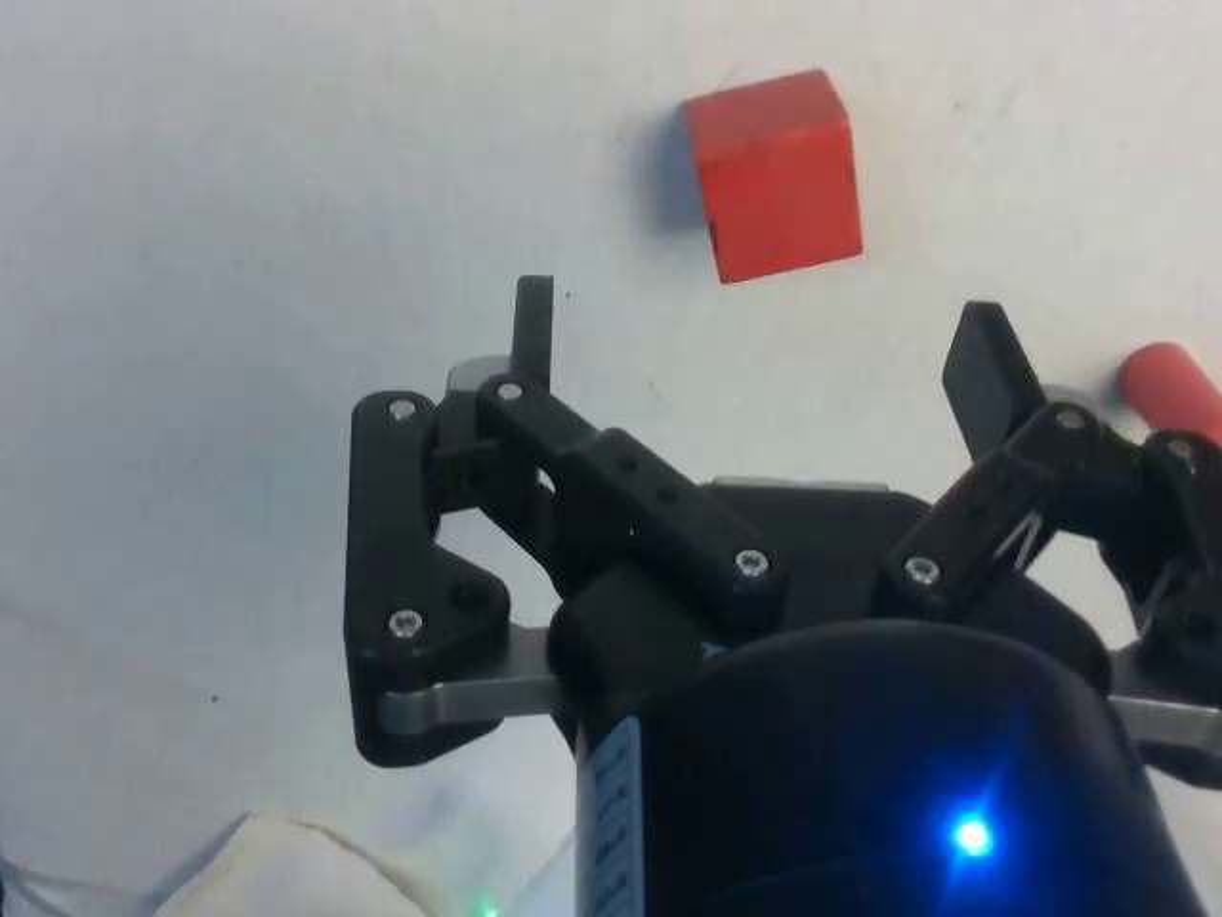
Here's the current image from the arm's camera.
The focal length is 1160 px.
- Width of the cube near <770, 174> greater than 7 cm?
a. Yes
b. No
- b
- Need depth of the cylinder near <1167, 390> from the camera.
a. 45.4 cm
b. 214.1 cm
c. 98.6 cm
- a
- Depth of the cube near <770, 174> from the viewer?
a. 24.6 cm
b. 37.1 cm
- b
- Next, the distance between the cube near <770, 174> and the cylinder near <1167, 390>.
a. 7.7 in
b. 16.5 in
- a
